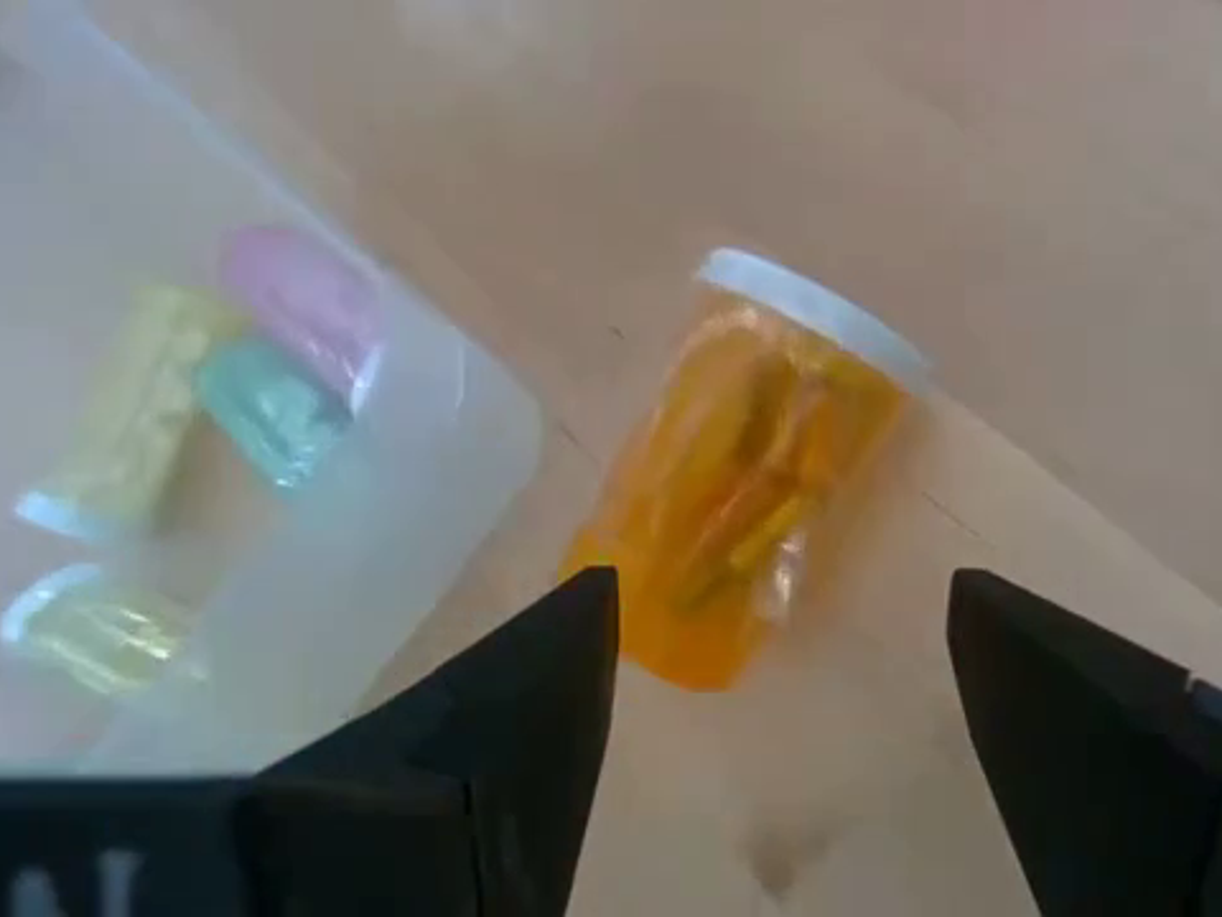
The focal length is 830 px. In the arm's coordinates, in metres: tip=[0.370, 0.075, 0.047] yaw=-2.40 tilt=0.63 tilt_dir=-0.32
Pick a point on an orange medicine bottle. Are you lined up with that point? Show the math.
Orange medicine bottle: pixel (747, 485)
Where the gripper would land if lowered vertically: (873, 606)
Gap right in the picture ≈ -0.013 m
Gap up in the picture ≈ 0.019 m
Picture right, in the arm's axes = (cos(yaw), sin(yaw)) = (cos(-2.40), sin(-2.40)) = (-0.737, -0.675)
Picture up, in the arm's axes = (-sin(yaw), cos(yaw)) = (0.675, -0.737)
Move = gap right × picture right + gap up × picture up = -0.013 × (-0.737, -0.675) + 0.019 × (0.675, -0.737) = (0.022, -0.005) m
New position = tip + move = (0.370, 0.075) + (0.022, -0.005) = (0.392, 0.070) m
Length of the move = √(0.022² + (-0.005)²) = 0.023 m
Lined up (within 0.02 m)? 0.023 ≥ 0.02, so no
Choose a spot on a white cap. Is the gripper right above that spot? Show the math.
White cap: pixel (810, 314)
Where the gripper would land if lowered vertically: (873, 606)
Gap right in the picture ≈ -0.003 m
Gap up in the picture ≈ 0.046 m
Picture right, in the arm's axes = (cos(yaw), sin(yaw)) = (cos(-2.40), sin(-2.40)) = (-0.737, -0.675)
Picture up, in the arm's axes = (-sin(yaw), cos(yaw)) = (0.675, -0.737)
Move = gap right × picture right + gap up × picture up = -0.003 × (-0.737, -0.675) + 0.046 × (0.675, -0.737) = (0.033, -0.032) m
New position = tip + move = (0.370, 0.075) + (0.033, -0.032) = (0.403, 0.043) m
Length of the move = √(0.033² + (-0.032)²) = 0.046 m
Lined up (within 0.02 m)? 0.046 ≥ 0.02, so no
